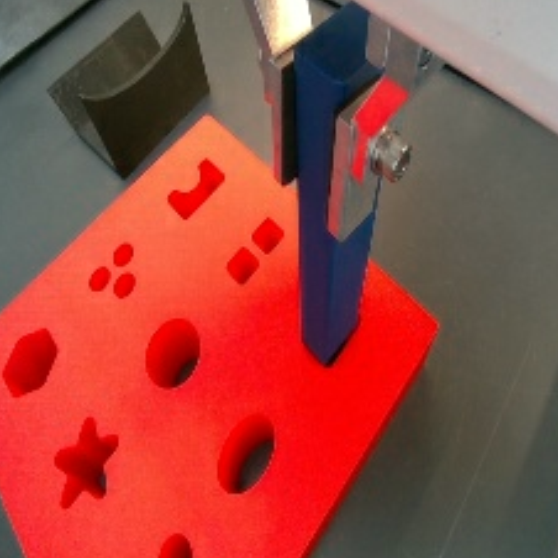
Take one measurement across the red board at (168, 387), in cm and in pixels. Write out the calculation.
Physical size ≈ 23.2 cm
Edge pixels: (43, 274), (323, 527)
Apparent size = √((323 − 43)² + (527 − 274)²) = 377 px
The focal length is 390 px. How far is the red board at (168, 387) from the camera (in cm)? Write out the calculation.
Distance from the camera = focal length × physical size / apparent size = 390 × 23.2 / 377 = 24.0 cm
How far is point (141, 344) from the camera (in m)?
0.249
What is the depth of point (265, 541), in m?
0.198
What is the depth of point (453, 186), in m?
0.341
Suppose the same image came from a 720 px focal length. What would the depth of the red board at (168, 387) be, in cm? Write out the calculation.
Distance from the camera = focal length × physical size / apparent size = 720 × 23.2 / 377 = 44.3 cm
